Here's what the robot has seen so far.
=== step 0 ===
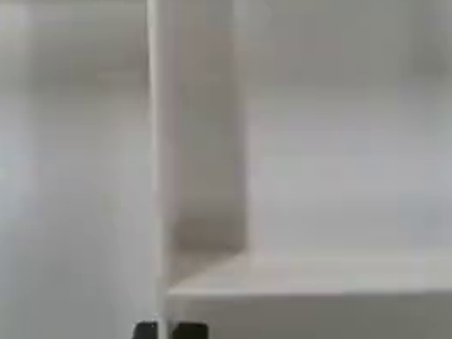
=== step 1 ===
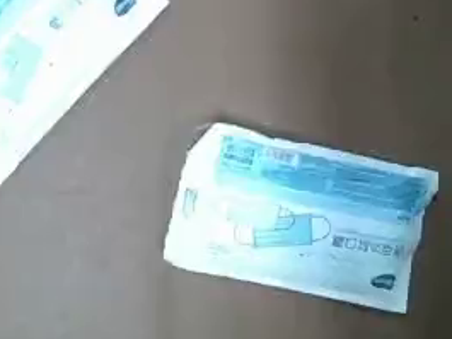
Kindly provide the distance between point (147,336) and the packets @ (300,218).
7.6 inches
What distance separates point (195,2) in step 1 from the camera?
24.1 inches
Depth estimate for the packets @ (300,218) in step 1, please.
25.1 inches
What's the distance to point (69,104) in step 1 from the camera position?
24.2 inches
